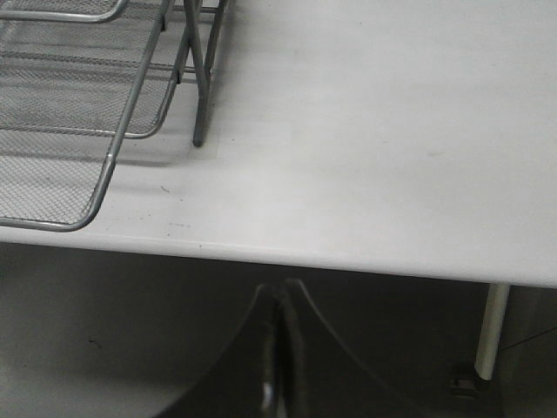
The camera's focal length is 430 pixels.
Is the point at (x=388, y=20) or is the point at (x=140, y=315) the farther one from the camera?
The farther one is the point at (x=140, y=315).
Depth reading at the point at (x=446, y=356)?
The point at (x=446, y=356) sits about 0.999 m away.
Guess how far the point at (x=409, y=71) is from the lens.
Its depth is about 0.496 m.
